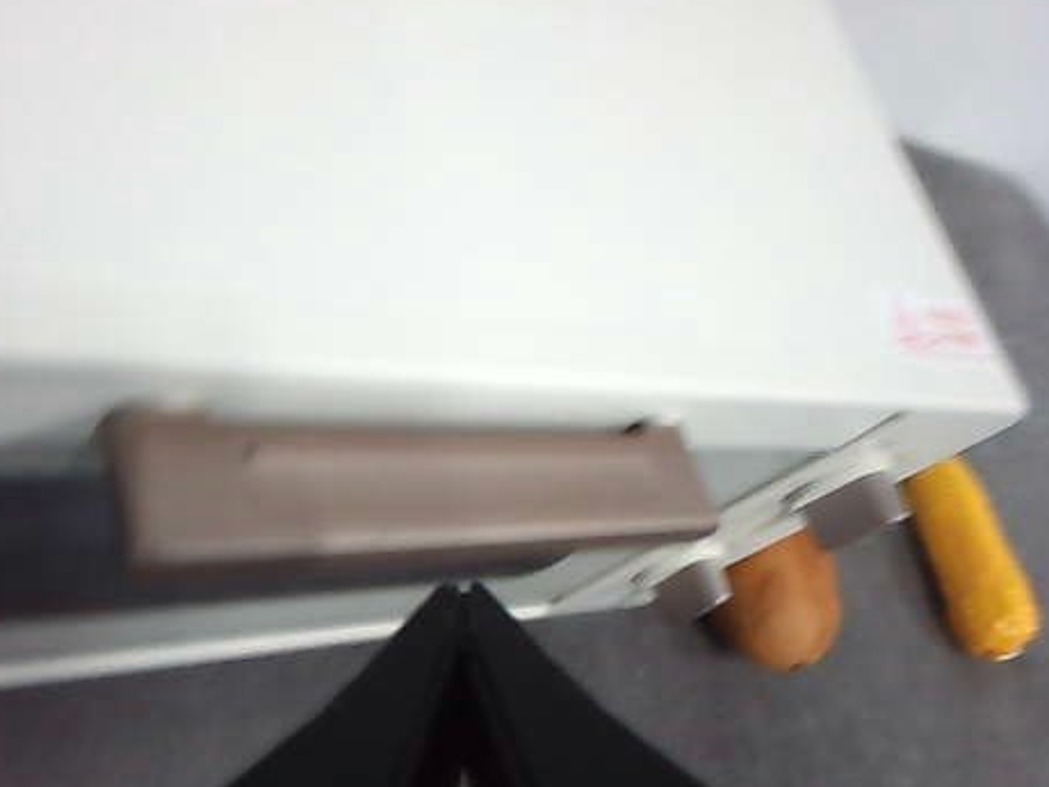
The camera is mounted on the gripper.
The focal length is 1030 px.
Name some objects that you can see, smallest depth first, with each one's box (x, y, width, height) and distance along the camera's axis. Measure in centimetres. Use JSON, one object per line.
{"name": "orange-brown toy food", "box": [709, 529, 132, 142], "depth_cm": 45.8}
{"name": "yellow corn toy", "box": [905, 456, 135, 203], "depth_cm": 58.1}

